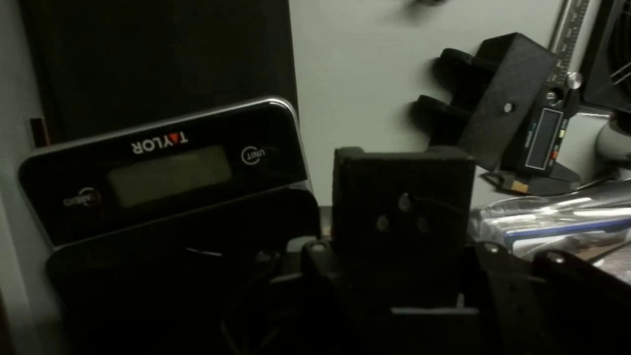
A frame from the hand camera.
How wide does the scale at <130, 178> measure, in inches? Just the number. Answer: 2.1
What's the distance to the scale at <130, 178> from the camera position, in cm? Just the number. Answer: 19.5
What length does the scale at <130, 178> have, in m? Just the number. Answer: 0.145
